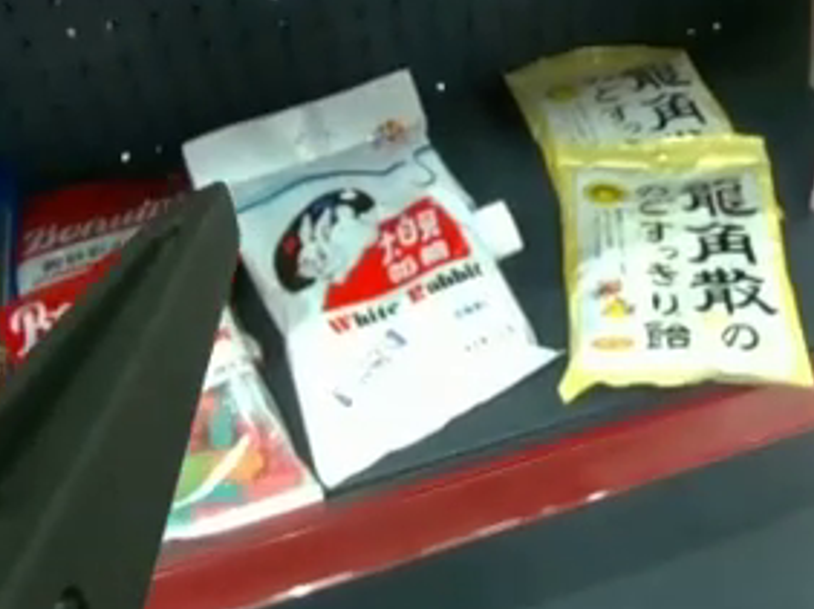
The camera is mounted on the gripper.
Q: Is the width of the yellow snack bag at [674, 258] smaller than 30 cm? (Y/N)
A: Y
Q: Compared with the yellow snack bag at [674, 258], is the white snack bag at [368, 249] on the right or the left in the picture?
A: left
